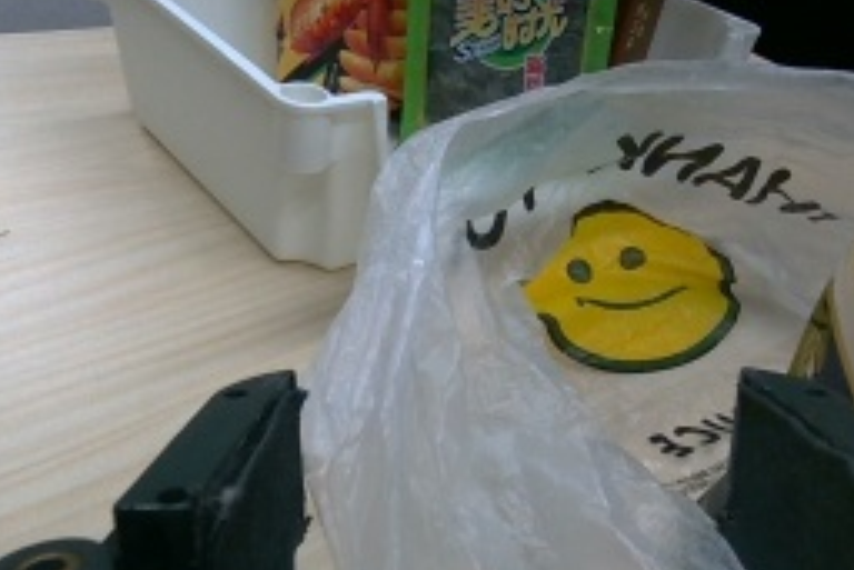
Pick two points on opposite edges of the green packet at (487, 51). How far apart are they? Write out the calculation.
Real size ≈ 10.2 cm
Edges: (408, 51), (608, 51)
Size in the image = 608 - 408 = 200 px
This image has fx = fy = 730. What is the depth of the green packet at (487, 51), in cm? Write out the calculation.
Depth = focal length · real size / size in the image = 730 · 10.2 / 200 = 37.2 cm
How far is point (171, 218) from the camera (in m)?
0.310
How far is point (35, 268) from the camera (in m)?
0.271
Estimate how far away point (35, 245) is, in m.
0.281
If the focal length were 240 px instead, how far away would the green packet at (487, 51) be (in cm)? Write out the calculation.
Depth = focal length · real size / size in the image = 240 · 10.2 / 200 = 12.2 cm
